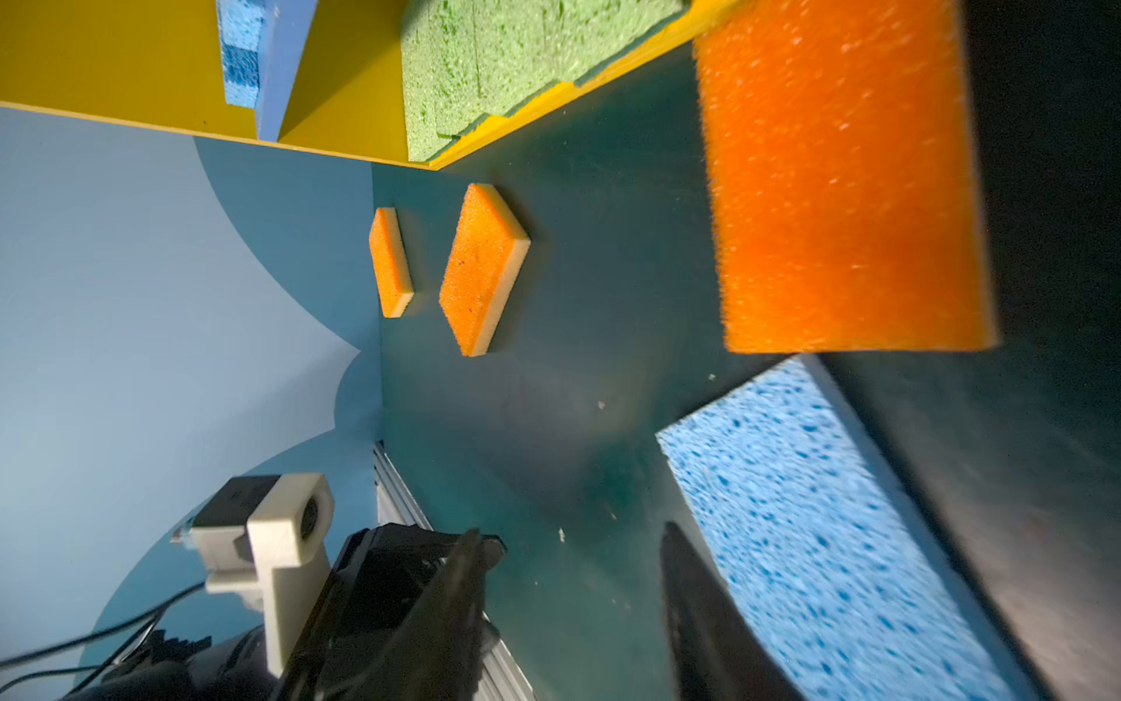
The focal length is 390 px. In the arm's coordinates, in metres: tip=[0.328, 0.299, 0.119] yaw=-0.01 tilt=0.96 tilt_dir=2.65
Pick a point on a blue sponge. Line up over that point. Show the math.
Blue sponge: pixel (858, 607)
Where the gripper would land: (750, 446)
Offset right in the image ≈ 0.037 m
Offset up in the image ≈ -0.040 m
Image right, in the arm's axes = (cos(yaw), sin(yaw)) = (cos(-0.01), sin(-0.01)) = (1.000, -0.010)
Image up, in the arm's axes = (-sin(yaw), cos(yaw)) = (0.010, 1.000)
Move = offset right · image right + offset up · image up = 0.037 · (1.000, -0.010) + (-0.040) · (0.010, 1.000) = (0.037, -0.040) m
New position = tip + move = (0.328, 0.299) + (0.037, -0.040) = (0.365, 0.259) m
Length of the move = √(0.037² + (-0.040)²) = 0.054 m
Already lined up (within 0.02 m)? 0.054 ≥ 0.02, so no
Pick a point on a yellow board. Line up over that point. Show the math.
Yellow board: pixel (122, 62)
Where the gripper would land: (750, 446)
Offset right in the image ≈ -0.312 m
Offset up in the image ≈ 0.194 m
Image right, in the arm's axes = (cos(yaw), sin(yaw)) = (cos(-0.01), sin(-0.01)) = (1.000, -0.010)
Image up, in the arm's axes = (-sin(yaw), cos(yaw)) = (0.010, 1.000)
Move = offset right · image right + offset up · image up = -0.312 · (1.000, -0.010) + 0.194 · (0.010, 1.000) = (-0.310, 0.197) m
New position = tip + move = (0.328, 0.299) + (-0.310, 0.197) = (0.018, 0.496) m
Length of the move = √((-0.310)² + 0.197²) = 0.367 m
Already lined up (within 0.02 m)? 0.367 ≥ 0.02, so no
